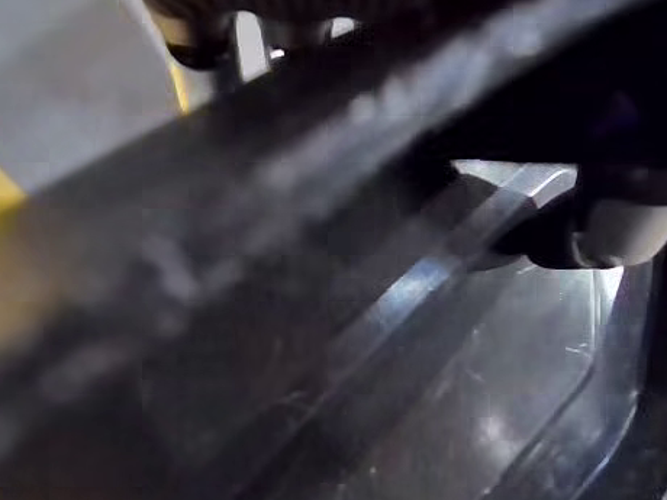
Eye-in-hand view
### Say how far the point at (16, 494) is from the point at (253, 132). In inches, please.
2.7 inches

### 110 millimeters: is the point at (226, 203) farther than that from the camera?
No

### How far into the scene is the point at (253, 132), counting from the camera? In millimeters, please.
68 millimeters

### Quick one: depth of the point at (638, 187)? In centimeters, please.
6.3 centimeters

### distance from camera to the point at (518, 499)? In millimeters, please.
134 millimeters

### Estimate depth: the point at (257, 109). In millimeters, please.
67 millimeters

